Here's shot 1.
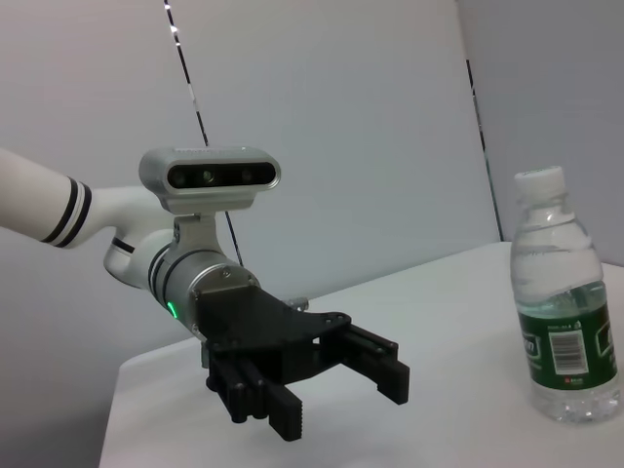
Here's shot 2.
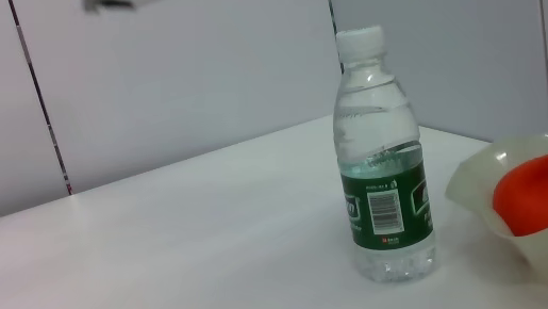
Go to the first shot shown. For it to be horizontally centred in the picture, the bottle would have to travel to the left.
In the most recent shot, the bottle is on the right.
